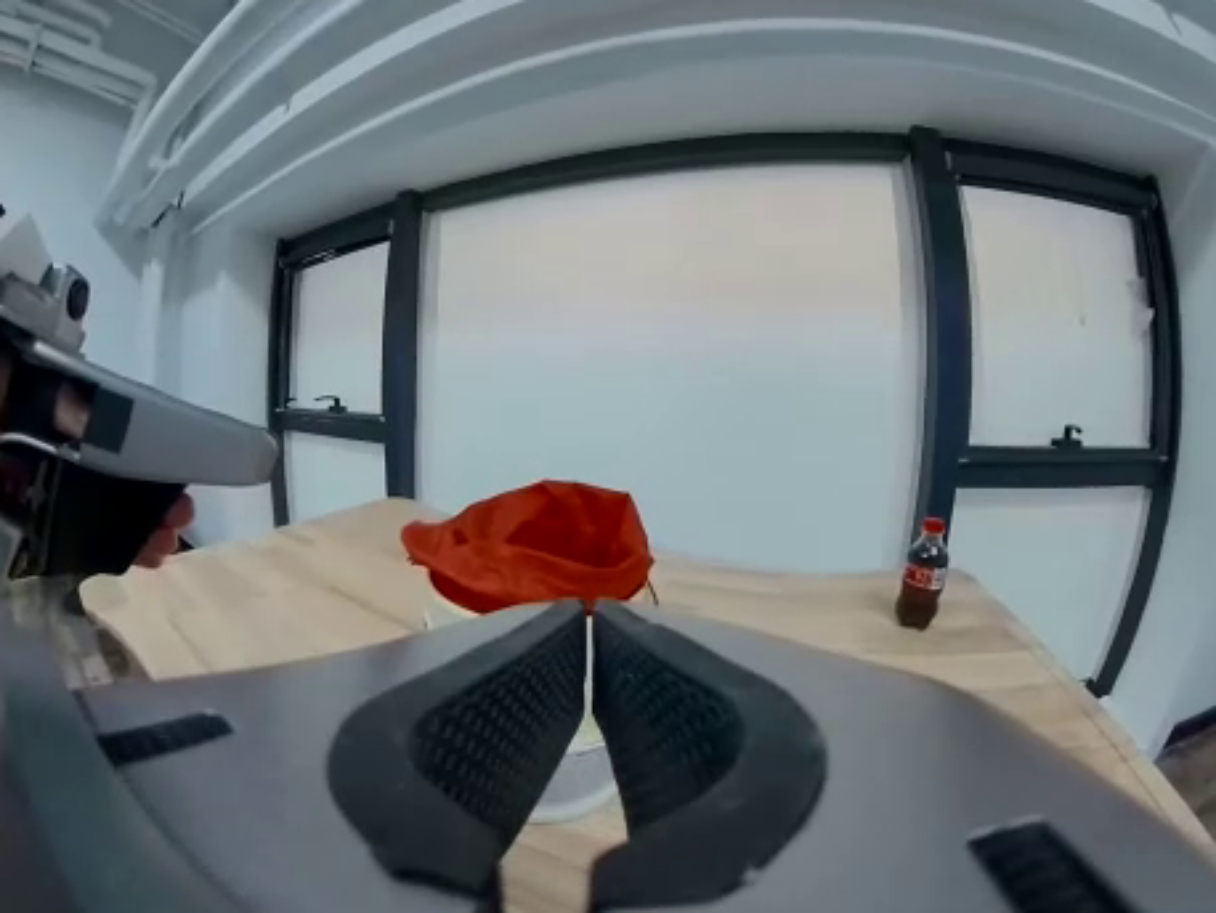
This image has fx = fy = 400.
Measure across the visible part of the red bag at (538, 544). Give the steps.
True size ≈ 15.9 cm
Opposite edges: (409, 557), (644, 534)
Apparent size = √((644 - 409)² + (557 - 534)²) = 236 px
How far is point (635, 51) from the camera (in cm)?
76.0
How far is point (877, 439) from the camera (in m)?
0.91
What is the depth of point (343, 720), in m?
0.05
